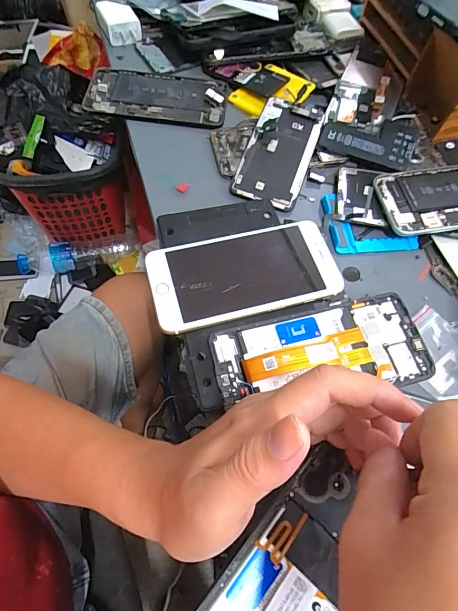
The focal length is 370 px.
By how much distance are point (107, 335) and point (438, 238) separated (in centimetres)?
41.5

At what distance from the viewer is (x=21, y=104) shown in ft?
2.839

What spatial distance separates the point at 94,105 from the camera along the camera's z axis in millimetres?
408

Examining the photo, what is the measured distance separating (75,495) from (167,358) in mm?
563

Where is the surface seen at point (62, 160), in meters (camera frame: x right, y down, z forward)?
(-0.394, -0.343, 0.866)

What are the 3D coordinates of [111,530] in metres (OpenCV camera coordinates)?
(-0.168, 0.321, 0.518)

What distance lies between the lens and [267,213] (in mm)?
342

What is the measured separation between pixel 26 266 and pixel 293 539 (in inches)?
41.94

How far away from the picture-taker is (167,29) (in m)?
0.456

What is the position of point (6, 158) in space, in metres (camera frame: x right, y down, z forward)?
(-0.512, -0.339, 0.843)

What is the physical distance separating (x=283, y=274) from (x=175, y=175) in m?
0.162

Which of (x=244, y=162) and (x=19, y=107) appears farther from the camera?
(x=19, y=107)

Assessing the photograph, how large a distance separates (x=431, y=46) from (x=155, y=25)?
0.328 m

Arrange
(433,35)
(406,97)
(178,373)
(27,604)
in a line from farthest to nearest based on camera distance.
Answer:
1. (178,373)
2. (406,97)
3. (433,35)
4. (27,604)

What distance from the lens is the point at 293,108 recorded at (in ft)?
1.315

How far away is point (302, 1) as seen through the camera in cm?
48.3

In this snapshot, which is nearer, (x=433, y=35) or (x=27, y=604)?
(x=27, y=604)

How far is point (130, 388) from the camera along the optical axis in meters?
0.547

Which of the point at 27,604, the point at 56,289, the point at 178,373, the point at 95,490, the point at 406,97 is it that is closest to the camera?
the point at 95,490

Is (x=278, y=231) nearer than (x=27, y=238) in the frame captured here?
Yes

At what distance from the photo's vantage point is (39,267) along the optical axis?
3.486 feet

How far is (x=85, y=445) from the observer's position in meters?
0.252

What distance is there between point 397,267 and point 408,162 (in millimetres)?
125
